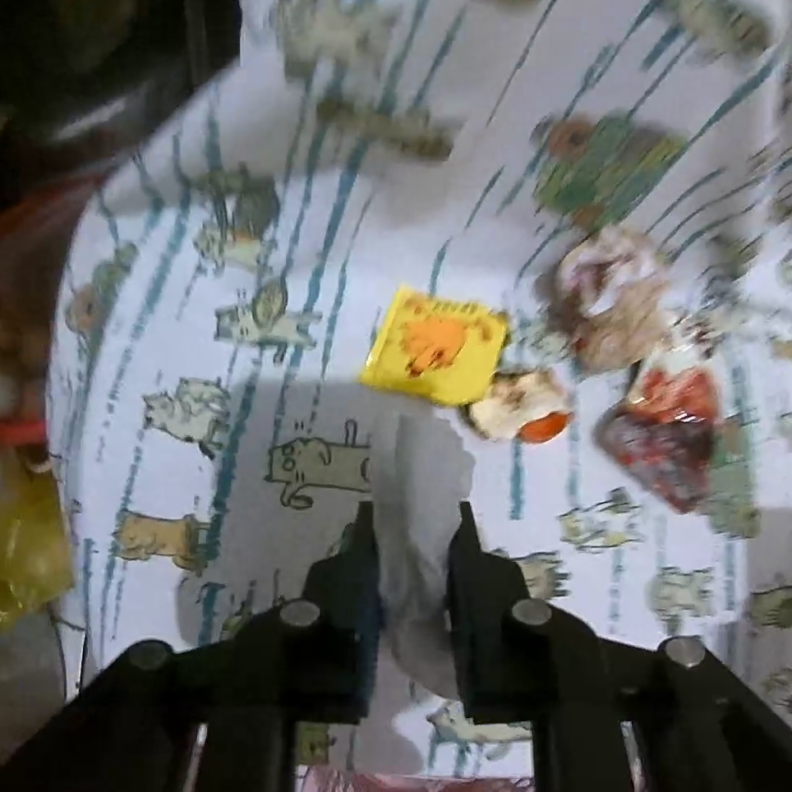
- In the camera image, is the white cat-print cloth at pixel (506, 45) up or down from the yellow packet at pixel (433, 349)?
A: down
B: up
- B
- Is the yellow packet skinnier than 2 cm?
A: No
B: Yes
- A
- Relative to the white cat-print cloth at pixel (506, 45), is the yellow packet farther from or closer to the camera?
A: farther
B: closer
- A
